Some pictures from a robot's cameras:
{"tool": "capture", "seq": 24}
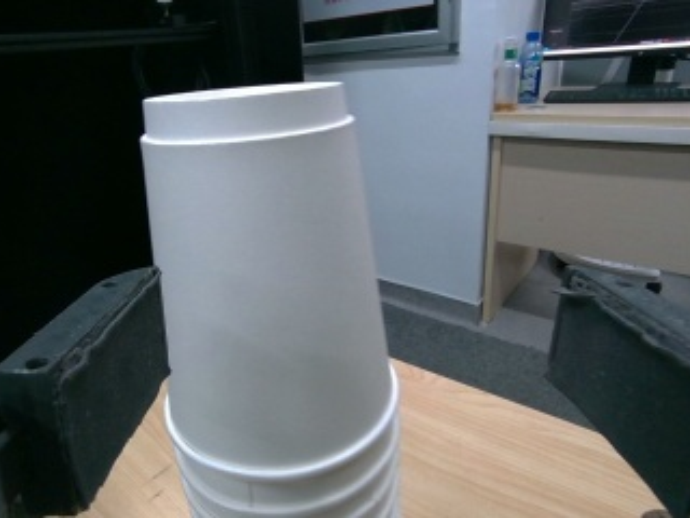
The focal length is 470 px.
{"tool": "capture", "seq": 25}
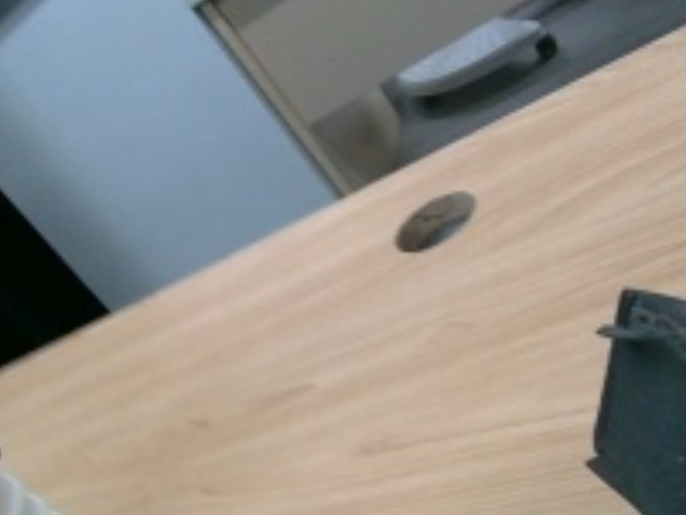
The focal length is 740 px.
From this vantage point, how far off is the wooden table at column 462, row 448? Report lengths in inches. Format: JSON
{"value_in": 11.3}
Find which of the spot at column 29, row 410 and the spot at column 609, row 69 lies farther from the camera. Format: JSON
{"value": "spot at column 29, row 410"}
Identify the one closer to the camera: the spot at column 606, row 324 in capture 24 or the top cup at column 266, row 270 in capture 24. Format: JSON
{"value": "spot at column 606, row 324 in capture 24"}
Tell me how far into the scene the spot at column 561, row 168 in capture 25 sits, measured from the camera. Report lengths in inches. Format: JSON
{"value_in": 15.6}
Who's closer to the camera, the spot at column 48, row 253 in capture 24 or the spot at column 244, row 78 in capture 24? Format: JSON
{"value": "spot at column 48, row 253 in capture 24"}
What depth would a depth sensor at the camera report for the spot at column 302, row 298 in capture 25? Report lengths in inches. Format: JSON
{"value_in": 17.8}
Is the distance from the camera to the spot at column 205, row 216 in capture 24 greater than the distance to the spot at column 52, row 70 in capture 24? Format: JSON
{"value": false}
